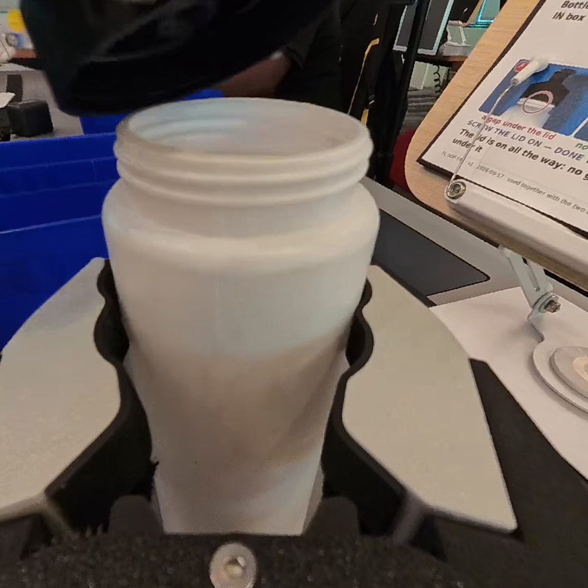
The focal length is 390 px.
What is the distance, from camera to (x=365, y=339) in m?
0.097

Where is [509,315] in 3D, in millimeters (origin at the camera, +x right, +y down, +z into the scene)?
(191, 20, 393)

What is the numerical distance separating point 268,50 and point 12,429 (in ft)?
0.279

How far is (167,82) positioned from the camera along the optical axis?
0.077 meters

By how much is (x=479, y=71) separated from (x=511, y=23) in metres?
0.033

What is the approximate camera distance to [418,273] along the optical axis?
44.3 cm

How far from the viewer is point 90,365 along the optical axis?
7.8 cm

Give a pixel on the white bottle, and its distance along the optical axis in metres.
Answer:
[238, 284], 0.078 metres

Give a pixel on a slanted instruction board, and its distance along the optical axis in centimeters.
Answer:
(580, 72), 25.5 centimeters

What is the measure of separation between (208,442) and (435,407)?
63 millimetres

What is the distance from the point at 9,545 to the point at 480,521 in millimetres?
68

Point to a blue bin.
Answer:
(13, 229)

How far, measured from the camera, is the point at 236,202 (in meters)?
0.072

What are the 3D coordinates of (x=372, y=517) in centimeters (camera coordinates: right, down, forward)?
(1.3, 3.9, 7.1)

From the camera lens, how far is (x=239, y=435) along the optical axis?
0.108m

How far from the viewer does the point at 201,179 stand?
0.230ft

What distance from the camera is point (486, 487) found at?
67mm
